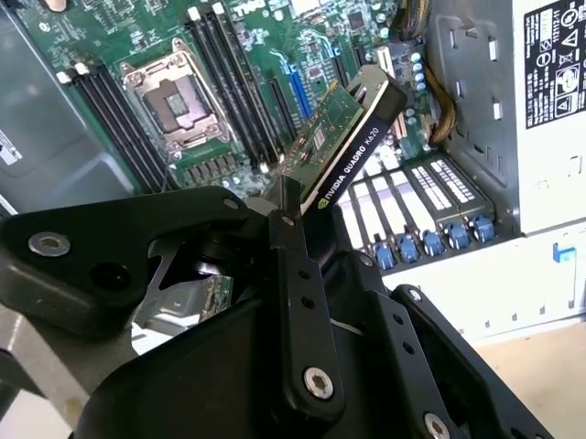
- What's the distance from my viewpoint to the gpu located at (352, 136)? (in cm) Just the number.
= 12.9
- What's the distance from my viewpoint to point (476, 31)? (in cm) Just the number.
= 23.0
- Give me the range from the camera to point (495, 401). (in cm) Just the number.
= 8.0
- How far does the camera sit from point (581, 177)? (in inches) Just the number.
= 9.2
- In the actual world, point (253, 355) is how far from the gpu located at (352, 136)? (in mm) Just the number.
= 86
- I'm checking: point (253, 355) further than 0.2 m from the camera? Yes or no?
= No
